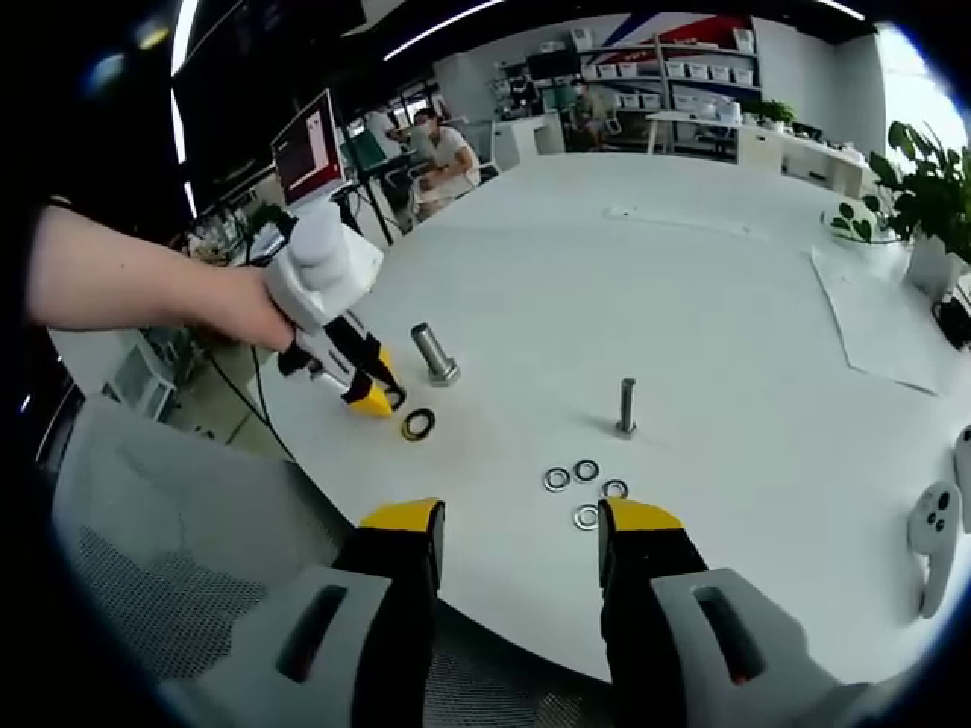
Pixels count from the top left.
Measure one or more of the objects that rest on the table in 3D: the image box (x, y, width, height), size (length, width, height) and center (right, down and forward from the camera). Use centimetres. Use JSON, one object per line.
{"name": "metal bolt", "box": [616, 378, 20, 60], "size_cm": [1.2, 1.0, 5.9], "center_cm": [9.9, 3.5, 20.9]}

